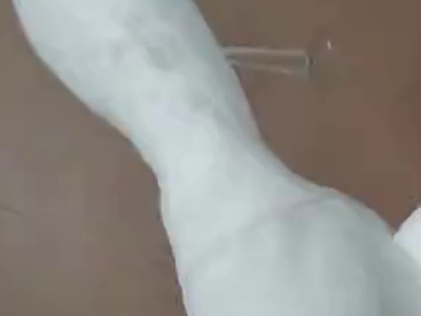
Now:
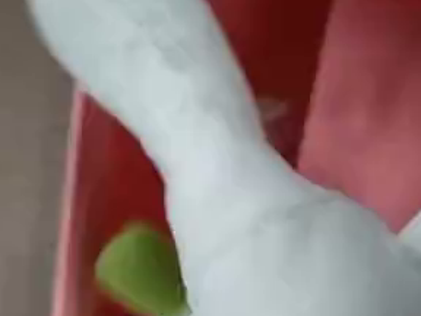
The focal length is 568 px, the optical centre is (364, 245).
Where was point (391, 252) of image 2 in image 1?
moved
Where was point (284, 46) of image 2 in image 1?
out of view
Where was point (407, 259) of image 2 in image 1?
moved
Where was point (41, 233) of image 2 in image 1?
out of view
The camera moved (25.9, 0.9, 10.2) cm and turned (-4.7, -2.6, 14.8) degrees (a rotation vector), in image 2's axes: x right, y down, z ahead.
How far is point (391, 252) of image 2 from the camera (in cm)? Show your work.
Same point in image 1: it moved, so can't triangulate
Depth by eye ≈ 13.7 cm
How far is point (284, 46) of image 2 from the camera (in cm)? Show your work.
Same point in image 1: out of view, so can't triangulate
Depth by eye ≈ 29.5 cm
